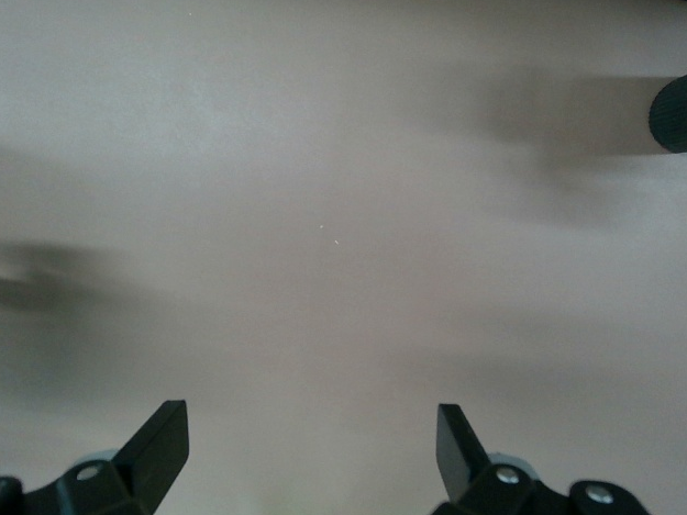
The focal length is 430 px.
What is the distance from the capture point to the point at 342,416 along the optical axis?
2.093 ft

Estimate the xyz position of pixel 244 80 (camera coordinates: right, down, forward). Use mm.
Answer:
(-133, -239, 573)

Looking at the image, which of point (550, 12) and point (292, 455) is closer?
point (550, 12)

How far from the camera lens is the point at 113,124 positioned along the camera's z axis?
59.2 cm

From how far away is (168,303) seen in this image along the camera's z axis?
0.627 m

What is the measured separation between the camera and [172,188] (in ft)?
1.970

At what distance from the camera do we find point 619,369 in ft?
1.980

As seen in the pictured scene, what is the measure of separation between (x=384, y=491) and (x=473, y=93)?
23.49 inches

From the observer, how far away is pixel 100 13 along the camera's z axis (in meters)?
0.571

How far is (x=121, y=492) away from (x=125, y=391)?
632 millimetres

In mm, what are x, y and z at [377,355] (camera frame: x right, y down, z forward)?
(50, 143, 620)

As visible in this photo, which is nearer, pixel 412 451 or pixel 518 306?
pixel 518 306

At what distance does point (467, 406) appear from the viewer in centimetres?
62.5

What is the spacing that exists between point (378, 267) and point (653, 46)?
45.2 cm

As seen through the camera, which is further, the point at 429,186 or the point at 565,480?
the point at 565,480

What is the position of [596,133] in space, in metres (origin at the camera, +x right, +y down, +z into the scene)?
(0.335, -0.165, 0.558)

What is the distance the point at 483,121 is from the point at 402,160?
4.62 inches

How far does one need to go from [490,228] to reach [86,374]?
0.643 meters

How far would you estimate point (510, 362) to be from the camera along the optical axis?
61.1 centimetres

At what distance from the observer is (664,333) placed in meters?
0.593

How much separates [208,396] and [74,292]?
0.834 feet
